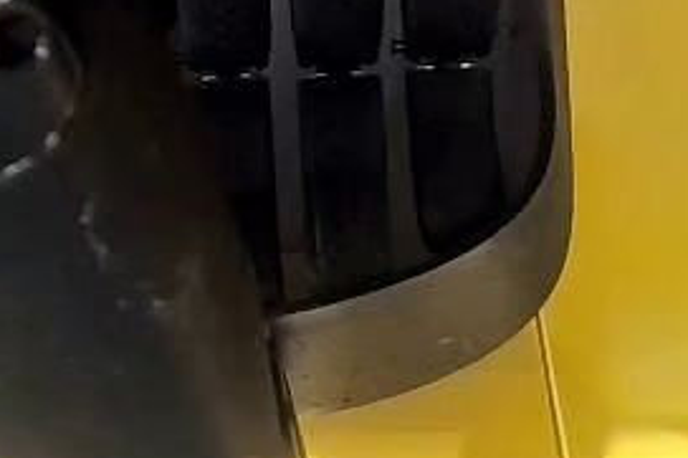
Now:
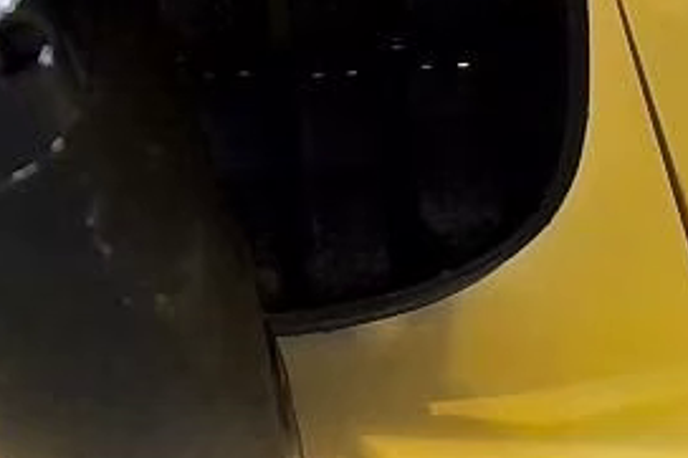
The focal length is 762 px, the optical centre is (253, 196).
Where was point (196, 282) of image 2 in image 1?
on the gripper
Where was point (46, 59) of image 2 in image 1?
on the gripper
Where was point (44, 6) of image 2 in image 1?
on the gripper
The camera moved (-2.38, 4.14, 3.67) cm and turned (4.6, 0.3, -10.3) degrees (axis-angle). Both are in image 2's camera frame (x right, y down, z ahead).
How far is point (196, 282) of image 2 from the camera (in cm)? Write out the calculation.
In image 1: it moves with the camera, so can't triangulate
Depth ≈ 6.3 cm
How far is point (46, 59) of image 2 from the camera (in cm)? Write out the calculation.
In image 1: it moves with the camera, so can't triangulate
Depth ≈ 4.9 cm
